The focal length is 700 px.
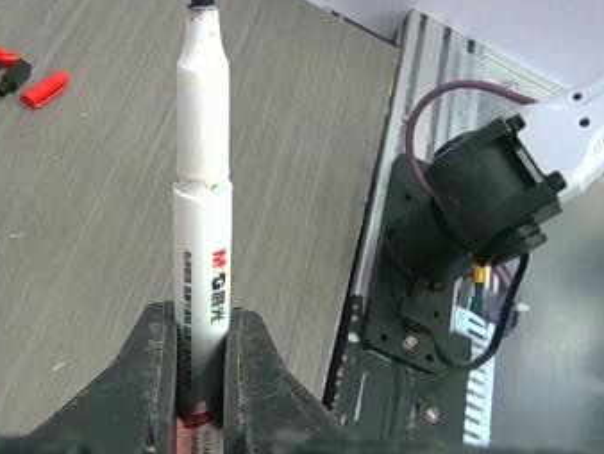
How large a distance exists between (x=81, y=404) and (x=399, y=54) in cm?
68.9

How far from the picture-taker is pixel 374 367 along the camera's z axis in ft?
1.739

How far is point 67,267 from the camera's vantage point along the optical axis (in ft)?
1.505

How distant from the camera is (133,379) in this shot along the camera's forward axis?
98 millimetres

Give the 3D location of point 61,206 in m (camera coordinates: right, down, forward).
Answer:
(-0.170, -0.015, 0.480)

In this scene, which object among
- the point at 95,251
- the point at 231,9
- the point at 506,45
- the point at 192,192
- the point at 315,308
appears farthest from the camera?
the point at 506,45

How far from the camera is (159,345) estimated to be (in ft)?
0.375

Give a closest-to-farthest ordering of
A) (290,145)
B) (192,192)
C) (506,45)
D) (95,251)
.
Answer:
(192,192) < (95,251) < (290,145) < (506,45)

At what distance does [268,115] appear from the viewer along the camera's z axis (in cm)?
61.3

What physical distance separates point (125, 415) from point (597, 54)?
2.632 feet

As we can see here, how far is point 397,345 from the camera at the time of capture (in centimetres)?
54.0

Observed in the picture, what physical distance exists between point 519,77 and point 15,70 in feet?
1.774

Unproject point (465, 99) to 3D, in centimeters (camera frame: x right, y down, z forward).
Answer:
(16.2, -12.8, 73.7)

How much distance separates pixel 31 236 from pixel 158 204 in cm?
9.9

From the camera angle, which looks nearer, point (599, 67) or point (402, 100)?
point (402, 100)

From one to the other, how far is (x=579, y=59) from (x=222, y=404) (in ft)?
2.603

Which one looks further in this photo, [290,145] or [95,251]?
[290,145]

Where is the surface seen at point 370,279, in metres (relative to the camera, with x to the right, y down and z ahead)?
(0.052, 0.042, 0.565)

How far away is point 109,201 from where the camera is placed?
0.499 metres

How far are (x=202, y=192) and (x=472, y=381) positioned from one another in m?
0.490

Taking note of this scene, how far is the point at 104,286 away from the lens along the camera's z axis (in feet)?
1.525

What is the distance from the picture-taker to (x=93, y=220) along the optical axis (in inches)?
19.12
